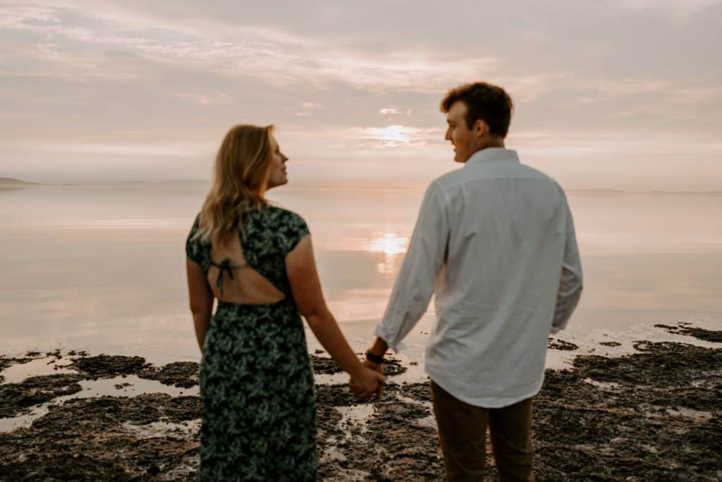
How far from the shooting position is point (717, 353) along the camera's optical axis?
8086 millimetres

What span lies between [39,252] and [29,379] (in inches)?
507

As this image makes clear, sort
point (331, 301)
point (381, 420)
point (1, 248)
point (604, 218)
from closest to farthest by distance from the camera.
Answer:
point (381, 420), point (331, 301), point (1, 248), point (604, 218)

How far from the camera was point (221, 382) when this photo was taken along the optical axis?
107 inches

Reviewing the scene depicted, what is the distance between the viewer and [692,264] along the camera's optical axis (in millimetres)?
18141

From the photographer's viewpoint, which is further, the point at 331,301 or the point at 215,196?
the point at 331,301

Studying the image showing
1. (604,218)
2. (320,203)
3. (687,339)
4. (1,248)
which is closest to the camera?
(687,339)

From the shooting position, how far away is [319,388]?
6.43m

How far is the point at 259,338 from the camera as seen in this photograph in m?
2.68

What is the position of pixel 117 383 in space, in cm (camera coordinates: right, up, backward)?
(-267, -156, -667)

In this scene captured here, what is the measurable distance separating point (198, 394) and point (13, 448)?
178 cm

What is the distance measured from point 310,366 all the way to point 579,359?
19.0 ft

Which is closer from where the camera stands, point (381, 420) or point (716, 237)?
point (381, 420)

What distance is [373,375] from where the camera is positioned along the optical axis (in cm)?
308

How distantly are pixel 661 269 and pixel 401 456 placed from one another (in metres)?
14.5

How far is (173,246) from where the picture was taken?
2048 cm

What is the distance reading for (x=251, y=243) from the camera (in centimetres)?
259

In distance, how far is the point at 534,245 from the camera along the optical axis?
105 inches

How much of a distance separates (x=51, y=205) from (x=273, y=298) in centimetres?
4842

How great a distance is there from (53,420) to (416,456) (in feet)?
10.8

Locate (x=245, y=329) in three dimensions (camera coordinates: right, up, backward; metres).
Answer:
(-0.51, -0.39, -2.68)

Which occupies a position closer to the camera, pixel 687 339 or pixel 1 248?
pixel 687 339

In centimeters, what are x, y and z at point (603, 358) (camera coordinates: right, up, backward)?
(313, -151, -784)
